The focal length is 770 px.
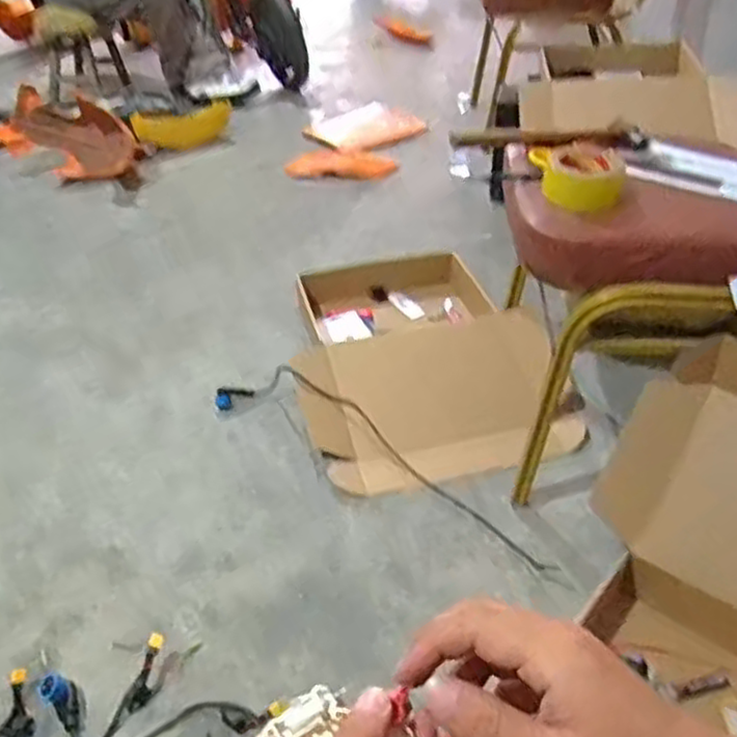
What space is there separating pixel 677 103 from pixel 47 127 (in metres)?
1.808

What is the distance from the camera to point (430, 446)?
52.04 inches

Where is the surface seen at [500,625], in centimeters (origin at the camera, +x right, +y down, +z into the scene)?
(5.7, 11.1, 33.1)

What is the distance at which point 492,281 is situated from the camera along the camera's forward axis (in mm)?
2338

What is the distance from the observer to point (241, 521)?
1226mm

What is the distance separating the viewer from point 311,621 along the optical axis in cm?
108.1

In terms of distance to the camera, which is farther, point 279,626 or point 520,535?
point 520,535

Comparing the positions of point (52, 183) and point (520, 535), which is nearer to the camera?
point (520, 535)

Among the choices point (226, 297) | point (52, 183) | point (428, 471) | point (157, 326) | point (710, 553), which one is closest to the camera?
point (710, 553)

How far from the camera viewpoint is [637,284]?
1.044 meters

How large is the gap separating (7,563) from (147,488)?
0.783 ft

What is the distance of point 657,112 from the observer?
201.7 centimetres

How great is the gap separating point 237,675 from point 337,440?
1.444 ft

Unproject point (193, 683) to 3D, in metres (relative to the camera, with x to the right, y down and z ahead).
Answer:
(-0.227, 0.409, 0.996)

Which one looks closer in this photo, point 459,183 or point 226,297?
point 226,297

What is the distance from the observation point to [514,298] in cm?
153.9

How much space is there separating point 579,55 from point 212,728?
75.48 inches

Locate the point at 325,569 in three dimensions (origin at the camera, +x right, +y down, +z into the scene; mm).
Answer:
(-64, 299, 1142)

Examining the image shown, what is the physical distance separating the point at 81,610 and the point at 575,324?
0.811 metres

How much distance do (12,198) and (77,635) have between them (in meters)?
1.505

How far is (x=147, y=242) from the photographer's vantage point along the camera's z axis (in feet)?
6.462

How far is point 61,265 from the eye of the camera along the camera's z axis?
1.897 metres

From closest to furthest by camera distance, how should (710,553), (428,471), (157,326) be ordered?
(710,553), (428,471), (157,326)
